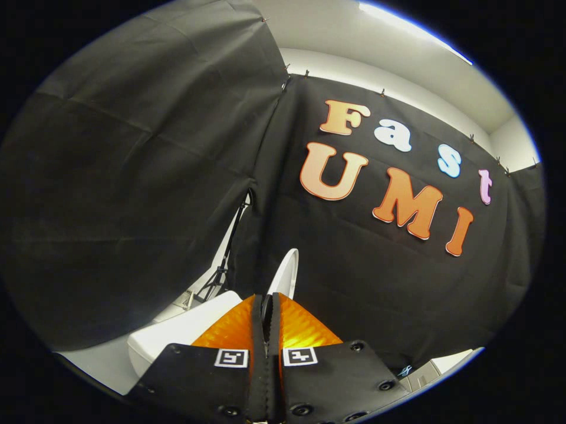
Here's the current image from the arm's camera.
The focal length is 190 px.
Along the viewing direction, how far away is the black tripod stand at 221,272? Tell me briefly.
Answer: About 1549 mm.
Estimate depth: the surface at 359,201. Tell me briefly.
Answer: I'd estimate 1113 mm.
Who's farther from the camera here, the surface at 249,243 or the surface at 152,231? Tell me briefly.
Answer: the surface at 249,243
